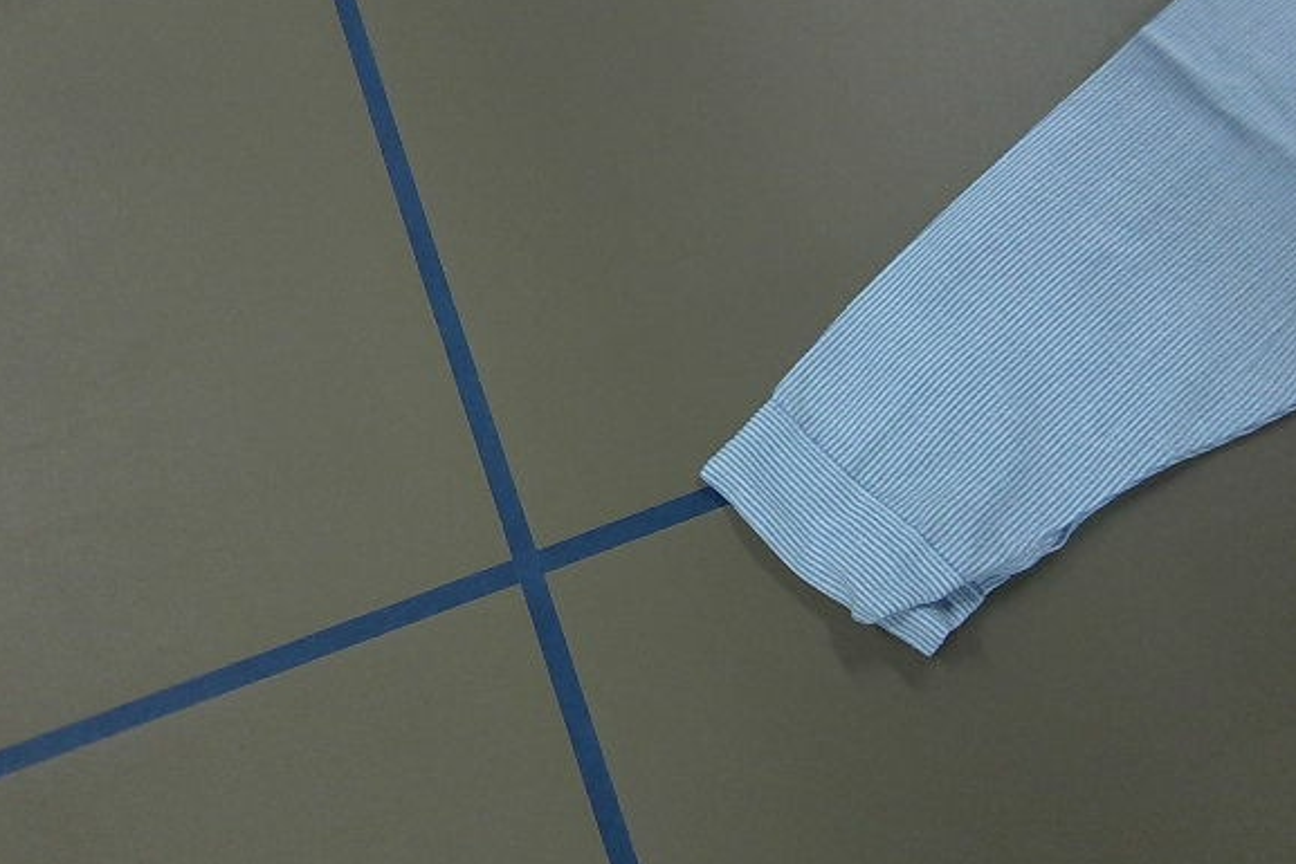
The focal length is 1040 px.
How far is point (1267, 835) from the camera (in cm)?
38.1
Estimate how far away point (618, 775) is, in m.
0.397
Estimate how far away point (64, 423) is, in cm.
44.6
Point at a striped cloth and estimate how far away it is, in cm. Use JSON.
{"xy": [1162, 274], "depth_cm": 44.4}
